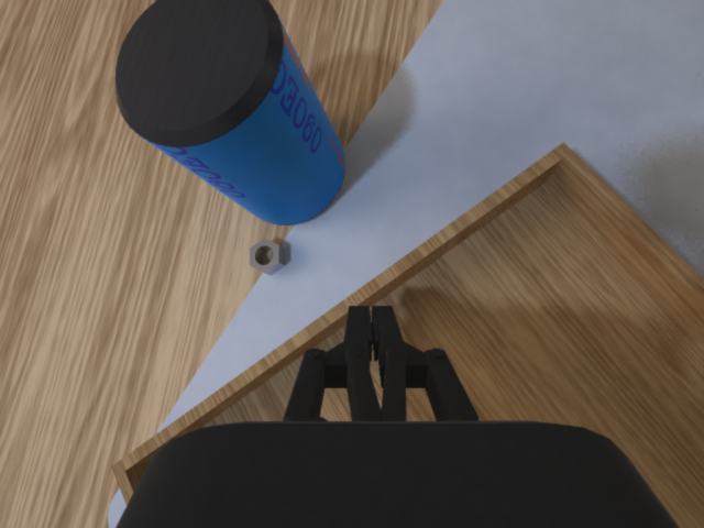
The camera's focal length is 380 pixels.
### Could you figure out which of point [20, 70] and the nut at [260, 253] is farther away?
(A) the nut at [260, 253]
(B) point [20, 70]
B

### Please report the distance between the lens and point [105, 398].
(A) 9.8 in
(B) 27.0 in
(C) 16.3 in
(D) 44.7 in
A

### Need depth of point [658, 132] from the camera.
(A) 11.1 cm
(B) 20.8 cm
B

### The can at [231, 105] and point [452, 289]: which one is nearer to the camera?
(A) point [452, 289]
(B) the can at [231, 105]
B

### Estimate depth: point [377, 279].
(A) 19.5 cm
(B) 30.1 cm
A

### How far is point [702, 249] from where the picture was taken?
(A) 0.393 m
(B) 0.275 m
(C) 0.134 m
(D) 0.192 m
D

